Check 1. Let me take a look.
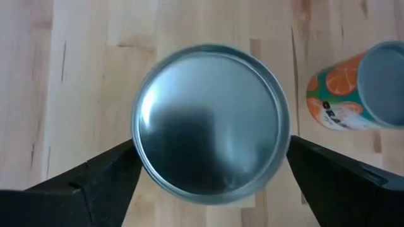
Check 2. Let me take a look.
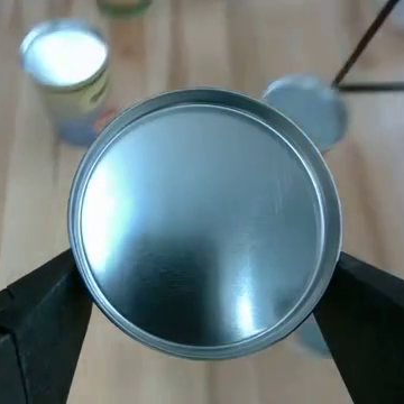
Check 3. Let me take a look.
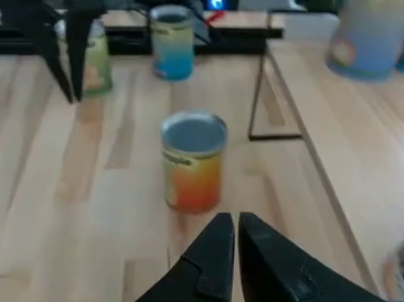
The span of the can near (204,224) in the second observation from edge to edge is 6.5 cm.
